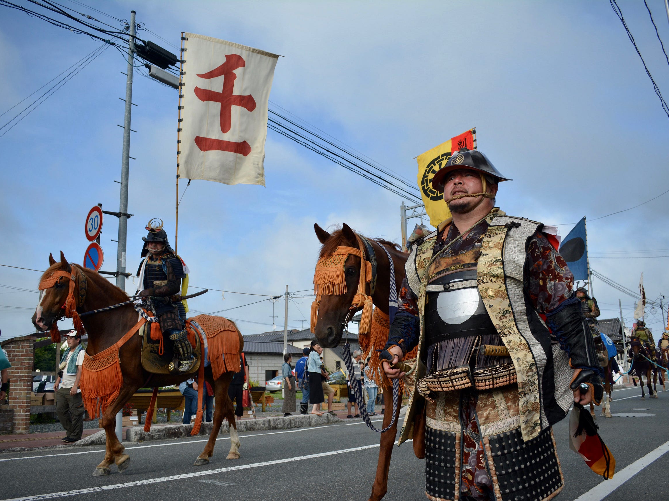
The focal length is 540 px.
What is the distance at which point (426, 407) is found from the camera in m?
2.80

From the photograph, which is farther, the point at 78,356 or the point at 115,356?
the point at 78,356

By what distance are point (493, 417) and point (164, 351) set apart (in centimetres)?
494

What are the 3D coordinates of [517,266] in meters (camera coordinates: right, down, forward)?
(0.87, 0.07, 2.58)

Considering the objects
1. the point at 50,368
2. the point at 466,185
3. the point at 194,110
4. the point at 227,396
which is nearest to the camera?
the point at 466,185

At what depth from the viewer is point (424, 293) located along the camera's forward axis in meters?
2.82

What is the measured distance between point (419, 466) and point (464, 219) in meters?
3.88

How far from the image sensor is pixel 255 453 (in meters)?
7.31

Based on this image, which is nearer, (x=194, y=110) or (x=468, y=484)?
(x=468, y=484)

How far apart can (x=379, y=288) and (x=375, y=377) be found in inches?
28.4

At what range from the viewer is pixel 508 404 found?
2.48m

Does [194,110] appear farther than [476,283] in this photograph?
Yes

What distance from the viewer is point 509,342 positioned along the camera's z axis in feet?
8.10

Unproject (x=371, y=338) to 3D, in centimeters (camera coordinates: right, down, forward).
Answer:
(29, 69, 425)

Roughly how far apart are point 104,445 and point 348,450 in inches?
177

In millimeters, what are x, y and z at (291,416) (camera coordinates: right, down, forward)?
(-984, 3788, 12342)

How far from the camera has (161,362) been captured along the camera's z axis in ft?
21.3

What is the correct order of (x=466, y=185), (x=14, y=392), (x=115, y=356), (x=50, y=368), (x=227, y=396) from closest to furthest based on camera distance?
(x=466, y=185), (x=115, y=356), (x=227, y=396), (x=14, y=392), (x=50, y=368)

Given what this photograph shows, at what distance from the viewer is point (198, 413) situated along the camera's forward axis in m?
7.09

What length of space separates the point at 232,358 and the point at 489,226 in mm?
5329

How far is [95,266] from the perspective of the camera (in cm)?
932

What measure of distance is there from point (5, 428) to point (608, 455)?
11485 mm

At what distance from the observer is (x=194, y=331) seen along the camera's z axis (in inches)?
282
